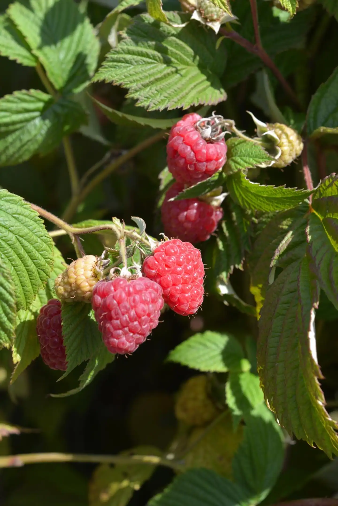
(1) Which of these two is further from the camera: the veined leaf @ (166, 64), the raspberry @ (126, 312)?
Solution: veined leaf
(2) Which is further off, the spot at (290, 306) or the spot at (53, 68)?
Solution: spot at (53, 68)
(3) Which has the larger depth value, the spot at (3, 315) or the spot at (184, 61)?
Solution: spot at (184, 61)
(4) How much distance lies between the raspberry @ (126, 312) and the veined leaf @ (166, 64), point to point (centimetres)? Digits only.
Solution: 9.5
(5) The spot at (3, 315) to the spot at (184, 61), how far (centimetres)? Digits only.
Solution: 10.8
